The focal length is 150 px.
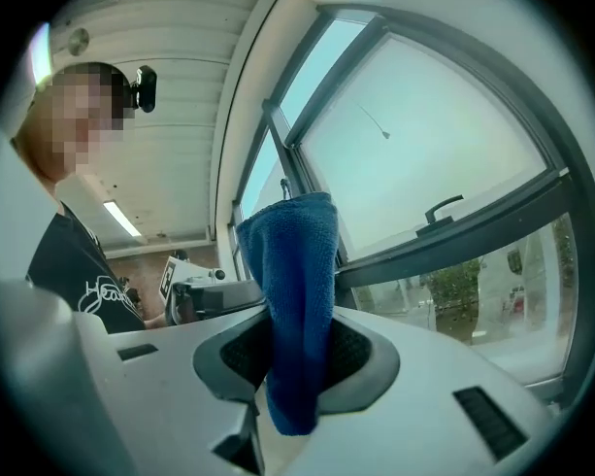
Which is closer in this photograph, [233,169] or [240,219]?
[233,169]

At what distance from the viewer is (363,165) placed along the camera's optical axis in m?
0.515

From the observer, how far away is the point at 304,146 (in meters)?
0.768

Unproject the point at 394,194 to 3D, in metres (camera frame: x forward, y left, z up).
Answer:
(0.440, -0.336, 0.149)

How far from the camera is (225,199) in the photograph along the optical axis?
221.6 centimetres

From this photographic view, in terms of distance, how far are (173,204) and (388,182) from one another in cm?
309.3

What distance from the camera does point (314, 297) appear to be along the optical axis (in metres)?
0.073

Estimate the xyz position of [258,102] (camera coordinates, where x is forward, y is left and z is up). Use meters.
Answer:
(1.002, 0.351, 1.205)

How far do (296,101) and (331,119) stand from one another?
48.2 cm

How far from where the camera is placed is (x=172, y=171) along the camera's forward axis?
1.573m

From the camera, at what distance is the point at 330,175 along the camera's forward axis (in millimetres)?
663

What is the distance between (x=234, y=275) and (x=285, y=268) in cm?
303.4

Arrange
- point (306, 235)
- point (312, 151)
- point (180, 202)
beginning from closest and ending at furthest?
1. point (306, 235)
2. point (312, 151)
3. point (180, 202)

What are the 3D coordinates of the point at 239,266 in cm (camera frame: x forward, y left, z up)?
(271.8, 113.0, -55.8)

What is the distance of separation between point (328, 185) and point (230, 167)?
1516 millimetres

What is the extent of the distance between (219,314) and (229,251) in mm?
3036

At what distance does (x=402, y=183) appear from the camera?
0.409 m

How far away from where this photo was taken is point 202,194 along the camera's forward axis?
2.247 meters

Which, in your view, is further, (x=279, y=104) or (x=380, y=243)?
(x=279, y=104)

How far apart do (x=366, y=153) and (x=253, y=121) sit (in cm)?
126.4

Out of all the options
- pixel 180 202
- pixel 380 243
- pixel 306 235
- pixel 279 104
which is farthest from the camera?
pixel 180 202

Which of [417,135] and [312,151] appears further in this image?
[312,151]

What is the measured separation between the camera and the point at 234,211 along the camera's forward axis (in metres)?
2.339
